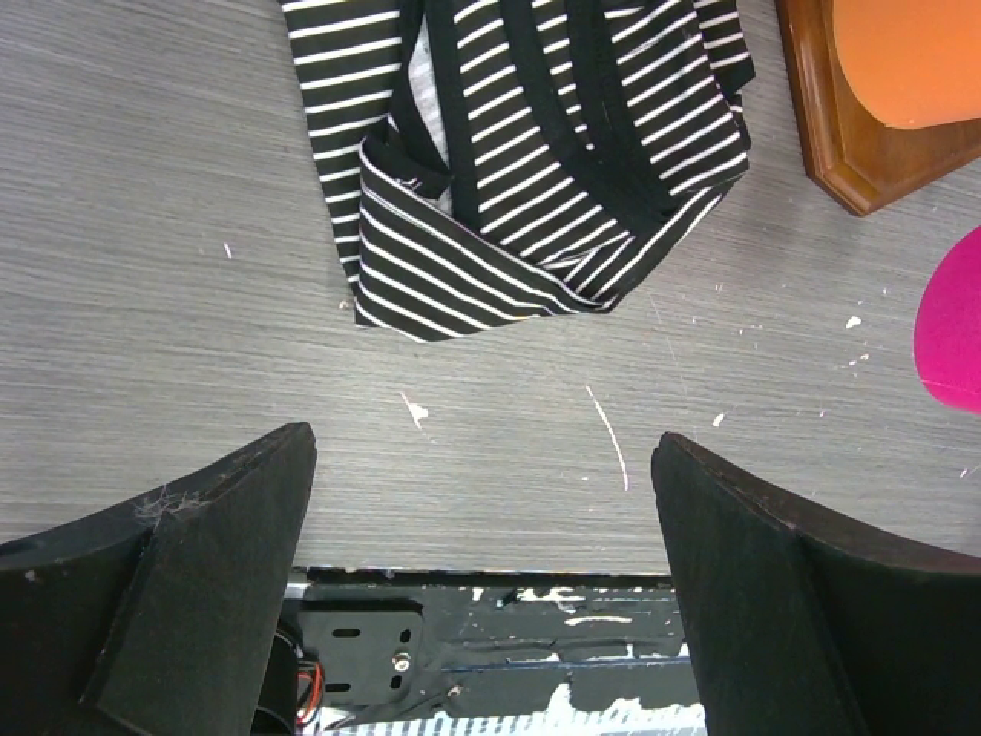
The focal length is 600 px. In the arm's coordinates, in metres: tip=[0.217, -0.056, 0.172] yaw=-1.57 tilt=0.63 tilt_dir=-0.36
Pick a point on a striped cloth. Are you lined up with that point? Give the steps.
Striped cloth: pixel (518, 152)
Where the gripper would land, going straight down: (410, 321)
Offset right in the picture: about 0.053 m
Offset up in the picture: about 0.074 m
Picture right, in the arm's axes = (cos(yaw), sin(yaw)) = (cos(-1.57), sin(-1.57)) = (0.001, -1.000)
Picture up, in the arm's axes = (-sin(yaw), cos(yaw)) = (1.000, 0.001)
Move = offset right * picture right + offset up * picture up = 0.053 * (0.001, -1.000) + 0.074 * (1.000, 0.001) = (0.074, -0.053) m
New position = tip + move = (0.217, -0.056) + (0.074, -0.053) = (0.291, -0.109) m
Length of the move = sqrt(0.074^2 + (-0.053)^2) = 0.091 m
Lined up (within 0.02 m)? 0.091 >= 0.02, so no
